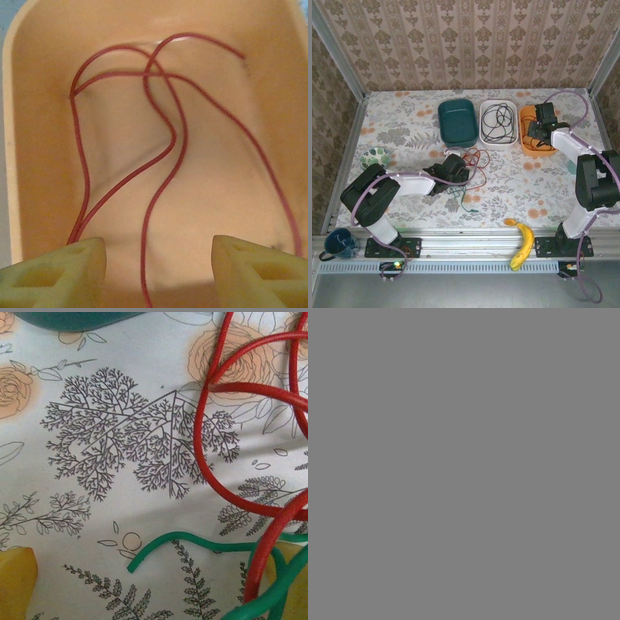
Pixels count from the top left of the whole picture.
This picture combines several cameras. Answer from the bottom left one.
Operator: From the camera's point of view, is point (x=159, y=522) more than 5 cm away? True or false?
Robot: true
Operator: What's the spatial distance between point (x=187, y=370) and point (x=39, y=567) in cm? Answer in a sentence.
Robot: The direct distance between point (x=187, y=370) and point (x=39, y=567) works out to 10.5 cm.
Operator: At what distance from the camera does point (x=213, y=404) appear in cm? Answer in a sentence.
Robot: In this image, the depth of point (x=213, y=404) is roughly 11.1 cm.
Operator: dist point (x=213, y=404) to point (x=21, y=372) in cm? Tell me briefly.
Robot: Straight-line distance, point (x=213, y=404) to point (x=21, y=372): 9.0 cm.
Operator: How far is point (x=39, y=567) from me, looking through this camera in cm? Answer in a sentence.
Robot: Along the camera's viewing axis, point (x=39, y=567) is 9.6 cm out.
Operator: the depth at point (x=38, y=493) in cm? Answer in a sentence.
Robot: From the look of it, point (x=38, y=493) is 10.3 cm from the camera.
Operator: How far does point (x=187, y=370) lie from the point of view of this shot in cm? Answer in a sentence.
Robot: The z-distance from the camera to point (x=187, y=370) is 11.5 cm.
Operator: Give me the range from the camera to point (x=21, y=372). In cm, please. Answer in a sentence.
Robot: The range from the camera to point (x=21, y=372) is 11.5 cm.
